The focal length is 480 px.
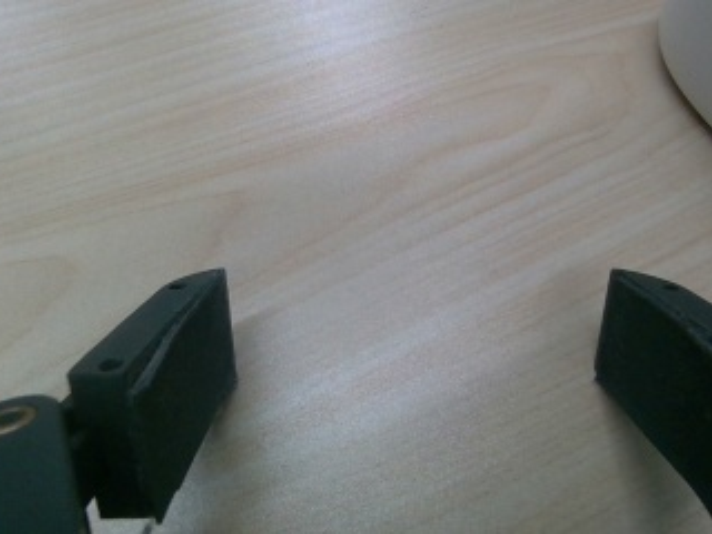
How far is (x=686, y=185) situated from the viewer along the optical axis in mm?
135

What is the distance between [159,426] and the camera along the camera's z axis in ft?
0.224

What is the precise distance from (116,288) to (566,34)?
0.535ft

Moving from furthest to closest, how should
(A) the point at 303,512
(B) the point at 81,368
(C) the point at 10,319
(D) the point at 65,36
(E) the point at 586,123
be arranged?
(D) the point at 65,36 > (E) the point at 586,123 > (C) the point at 10,319 > (A) the point at 303,512 > (B) the point at 81,368

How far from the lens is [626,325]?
84 millimetres

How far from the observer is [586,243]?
0.127m

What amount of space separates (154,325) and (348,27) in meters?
0.134

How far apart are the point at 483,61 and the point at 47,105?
5.57 inches

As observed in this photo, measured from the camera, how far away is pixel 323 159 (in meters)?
0.142

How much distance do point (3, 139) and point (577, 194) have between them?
0.561 feet

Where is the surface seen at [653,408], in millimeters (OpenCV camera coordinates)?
(49, 23, 78)

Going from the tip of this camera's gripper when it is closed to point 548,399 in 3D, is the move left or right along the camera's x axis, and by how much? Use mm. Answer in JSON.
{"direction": "right", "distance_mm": 31}

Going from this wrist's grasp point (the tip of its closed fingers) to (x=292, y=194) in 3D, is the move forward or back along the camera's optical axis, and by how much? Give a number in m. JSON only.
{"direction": "forward", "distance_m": 0.023}

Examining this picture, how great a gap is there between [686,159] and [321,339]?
0.391 feet

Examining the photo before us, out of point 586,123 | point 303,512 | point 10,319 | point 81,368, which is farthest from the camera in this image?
point 586,123

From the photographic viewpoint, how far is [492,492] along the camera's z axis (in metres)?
0.099

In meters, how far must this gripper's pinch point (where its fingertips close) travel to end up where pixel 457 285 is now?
0.016

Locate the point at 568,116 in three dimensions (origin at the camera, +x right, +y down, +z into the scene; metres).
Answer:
(0.066, -0.047, 0.148)

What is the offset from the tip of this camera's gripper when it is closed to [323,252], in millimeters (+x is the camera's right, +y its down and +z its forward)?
(-21, -11, 14)

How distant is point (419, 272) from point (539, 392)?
1.58 inches

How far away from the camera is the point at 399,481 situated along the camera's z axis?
100mm

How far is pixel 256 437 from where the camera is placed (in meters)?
0.105

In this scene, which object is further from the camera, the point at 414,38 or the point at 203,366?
the point at 414,38

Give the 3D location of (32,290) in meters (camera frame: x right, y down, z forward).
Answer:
(-0.082, 0.006, 0.124)

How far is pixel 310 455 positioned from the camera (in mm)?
103

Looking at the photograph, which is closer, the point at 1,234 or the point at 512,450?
the point at 512,450

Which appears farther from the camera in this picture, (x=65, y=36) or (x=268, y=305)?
(x=65, y=36)
